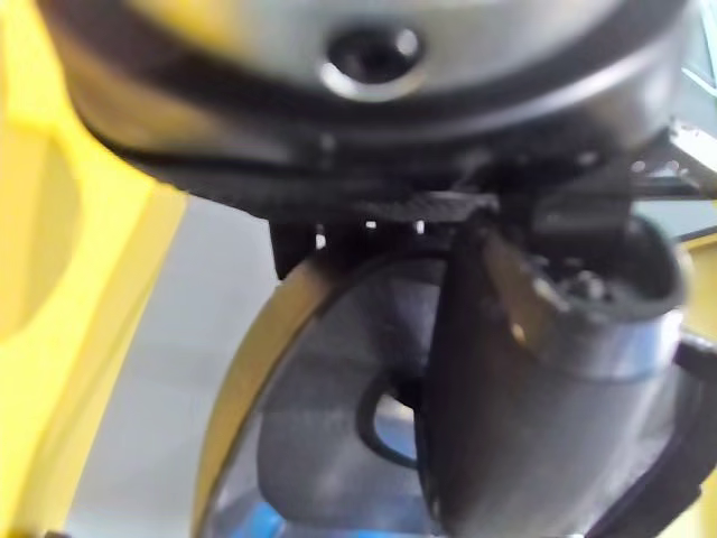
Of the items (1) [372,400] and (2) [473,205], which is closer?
(2) [473,205]

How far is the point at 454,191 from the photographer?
2.21 inches

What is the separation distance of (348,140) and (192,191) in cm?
3.3

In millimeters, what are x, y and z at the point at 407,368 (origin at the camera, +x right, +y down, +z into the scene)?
(9, 22, 93)

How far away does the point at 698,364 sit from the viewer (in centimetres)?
11.5

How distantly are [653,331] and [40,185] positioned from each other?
319 mm

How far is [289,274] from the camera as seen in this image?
0.10 m

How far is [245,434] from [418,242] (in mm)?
62

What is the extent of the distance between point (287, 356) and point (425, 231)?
0.05m

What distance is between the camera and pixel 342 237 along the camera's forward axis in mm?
93

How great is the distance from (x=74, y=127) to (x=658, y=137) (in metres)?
0.33

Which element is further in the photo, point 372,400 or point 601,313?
point 372,400

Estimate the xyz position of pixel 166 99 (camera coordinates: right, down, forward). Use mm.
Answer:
(-28, -25, 45)

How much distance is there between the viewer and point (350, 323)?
8.6 centimetres

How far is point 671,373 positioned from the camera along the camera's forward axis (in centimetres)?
11.9

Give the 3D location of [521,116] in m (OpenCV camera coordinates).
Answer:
(0.020, -0.023, 0.044)

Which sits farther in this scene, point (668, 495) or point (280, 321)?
point (668, 495)

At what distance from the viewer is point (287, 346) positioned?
0.08m

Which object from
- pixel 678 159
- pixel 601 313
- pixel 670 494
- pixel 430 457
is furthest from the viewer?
pixel 670 494

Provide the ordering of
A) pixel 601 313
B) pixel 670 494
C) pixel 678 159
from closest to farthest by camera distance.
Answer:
pixel 601 313 < pixel 678 159 < pixel 670 494

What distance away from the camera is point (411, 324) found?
0.292ft

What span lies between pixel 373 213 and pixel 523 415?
44 mm

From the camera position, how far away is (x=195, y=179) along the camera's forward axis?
5.7 centimetres
